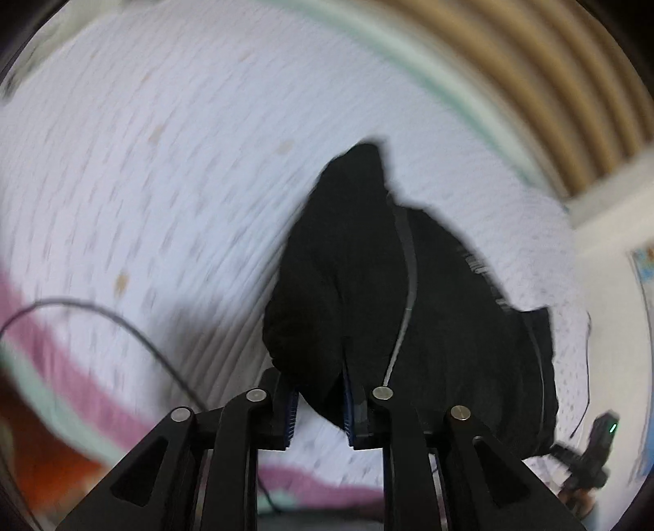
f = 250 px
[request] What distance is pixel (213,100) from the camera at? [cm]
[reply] Relative to the camera, pixel (213,100) sits at a depth of 34.9cm.
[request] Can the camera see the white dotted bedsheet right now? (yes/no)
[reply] yes
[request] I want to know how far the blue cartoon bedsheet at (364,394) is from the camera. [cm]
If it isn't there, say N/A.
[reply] N/A
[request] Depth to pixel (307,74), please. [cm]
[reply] In this image, the depth of pixel (307,74) is roughly 47.3cm.
